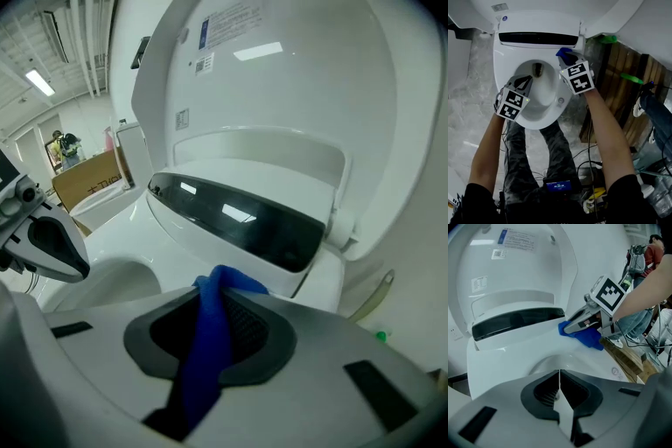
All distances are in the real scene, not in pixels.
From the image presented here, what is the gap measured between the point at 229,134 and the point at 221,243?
0.155 meters

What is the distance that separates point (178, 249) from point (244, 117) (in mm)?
191

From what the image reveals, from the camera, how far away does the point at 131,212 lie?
0.819 feet

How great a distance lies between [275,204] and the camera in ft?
0.349

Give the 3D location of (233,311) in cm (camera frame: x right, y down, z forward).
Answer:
(0.8, 6.0, 8.2)

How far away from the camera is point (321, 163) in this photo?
11.2 cm

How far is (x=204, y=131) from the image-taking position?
0.196 meters

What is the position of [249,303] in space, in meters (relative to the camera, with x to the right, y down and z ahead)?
(0.016, 0.051, 0.077)

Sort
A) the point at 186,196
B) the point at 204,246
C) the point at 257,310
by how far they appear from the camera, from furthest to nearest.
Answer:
the point at 186,196, the point at 204,246, the point at 257,310

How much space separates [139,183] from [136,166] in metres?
0.093

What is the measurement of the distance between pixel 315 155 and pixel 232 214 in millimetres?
106

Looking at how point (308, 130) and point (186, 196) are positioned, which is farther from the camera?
point (186, 196)

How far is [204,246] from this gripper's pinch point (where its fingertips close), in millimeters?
41

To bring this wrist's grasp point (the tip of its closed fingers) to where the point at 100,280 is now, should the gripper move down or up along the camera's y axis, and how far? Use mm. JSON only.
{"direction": "down", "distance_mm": 83}

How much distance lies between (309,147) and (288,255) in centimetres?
11.1

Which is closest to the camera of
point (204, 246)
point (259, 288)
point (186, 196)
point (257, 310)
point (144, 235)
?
point (257, 310)

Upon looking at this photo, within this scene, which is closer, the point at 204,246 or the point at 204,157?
the point at 204,246

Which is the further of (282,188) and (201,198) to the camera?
(201,198)

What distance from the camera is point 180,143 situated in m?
0.246

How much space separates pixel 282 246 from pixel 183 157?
26.7cm

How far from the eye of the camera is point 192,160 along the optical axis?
0.825 ft

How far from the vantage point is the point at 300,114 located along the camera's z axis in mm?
103

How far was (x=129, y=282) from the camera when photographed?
0.277m

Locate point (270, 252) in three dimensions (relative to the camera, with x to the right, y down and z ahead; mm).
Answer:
(36, 22, 98)

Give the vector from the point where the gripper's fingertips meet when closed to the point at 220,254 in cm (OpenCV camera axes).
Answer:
(1.0, -2.3, 1.7)

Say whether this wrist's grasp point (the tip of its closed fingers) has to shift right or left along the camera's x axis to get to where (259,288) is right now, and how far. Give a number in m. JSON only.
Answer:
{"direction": "right", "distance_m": 0.044}

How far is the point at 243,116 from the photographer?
14.4 centimetres
